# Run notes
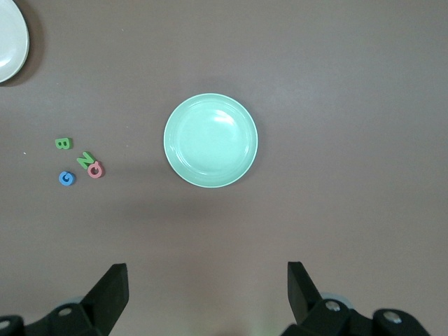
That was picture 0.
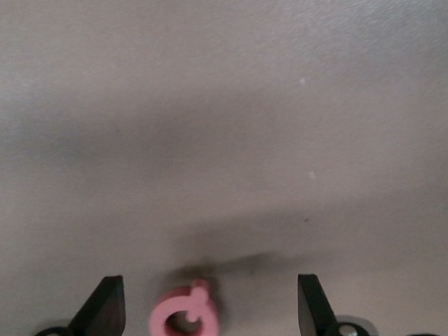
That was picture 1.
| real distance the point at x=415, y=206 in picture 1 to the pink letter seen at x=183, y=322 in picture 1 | 12 centimetres |
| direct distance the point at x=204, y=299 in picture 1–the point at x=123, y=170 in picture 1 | 7 centimetres |
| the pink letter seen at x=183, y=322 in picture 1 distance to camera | 19 centimetres |
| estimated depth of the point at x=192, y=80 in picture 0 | 57 centimetres |
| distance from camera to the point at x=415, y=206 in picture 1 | 17 centimetres |
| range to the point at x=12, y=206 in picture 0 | 63 centimetres |
